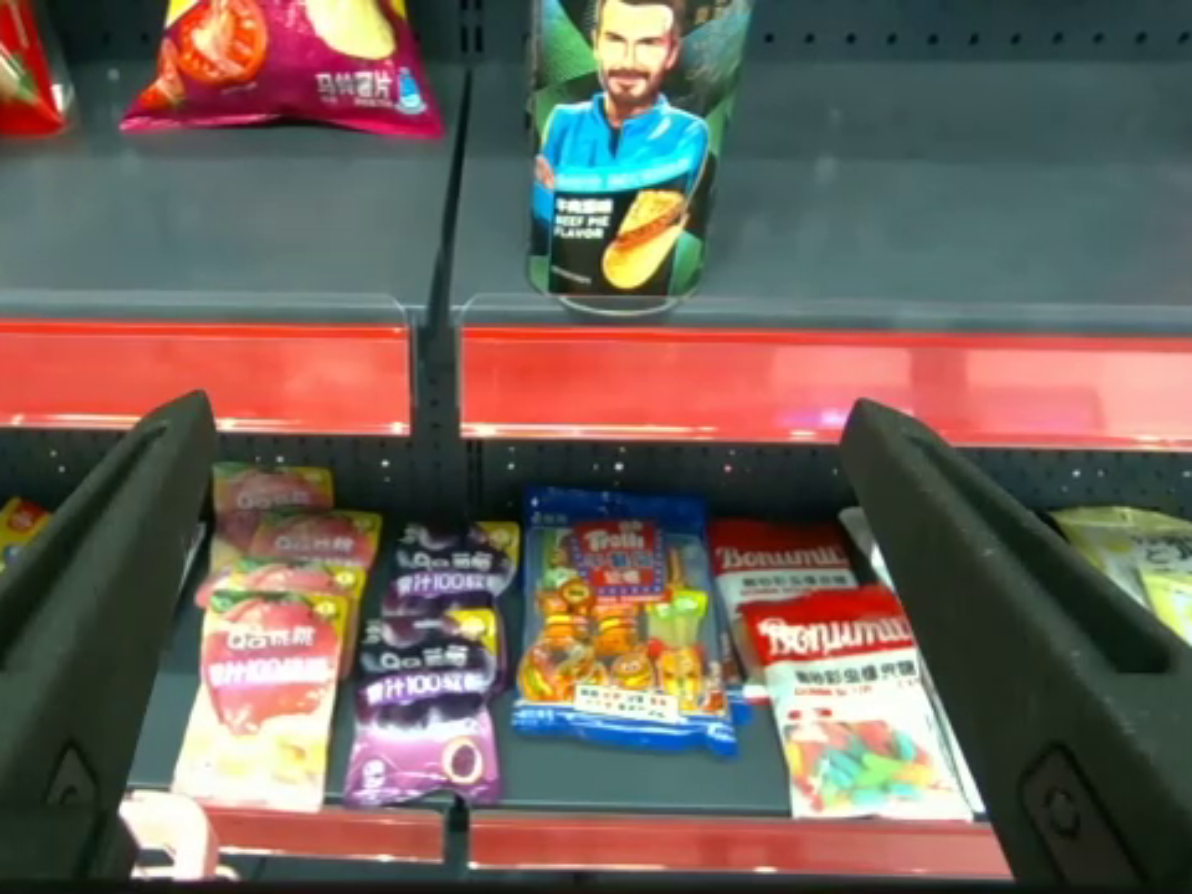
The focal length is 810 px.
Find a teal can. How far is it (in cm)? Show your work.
Location: (636, 150)
Endpoints: (534, 154), (715, 157)
Span in pixels = √((715 - 534)² + (157 - 154)²) = 181 px
Real span ≈ 5.8 cm
Depth = focal length × real span / span in pixels = 810 × 5.8 / 181 = 26.0 cm
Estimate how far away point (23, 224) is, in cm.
34.3
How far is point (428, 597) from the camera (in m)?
0.67
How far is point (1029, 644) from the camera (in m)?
0.09
